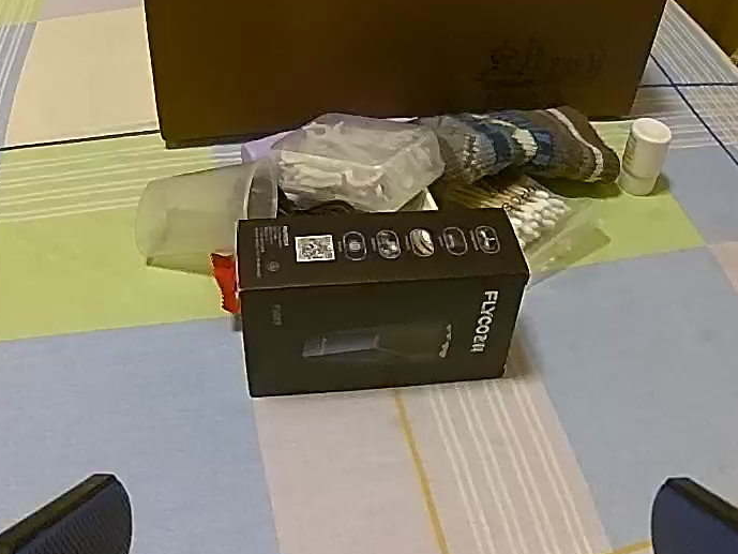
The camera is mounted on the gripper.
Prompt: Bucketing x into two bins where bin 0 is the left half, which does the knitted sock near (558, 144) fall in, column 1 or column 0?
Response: Column 1.

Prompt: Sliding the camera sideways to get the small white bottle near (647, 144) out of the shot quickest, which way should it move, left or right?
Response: Left.

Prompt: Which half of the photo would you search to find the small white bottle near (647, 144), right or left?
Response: Right.

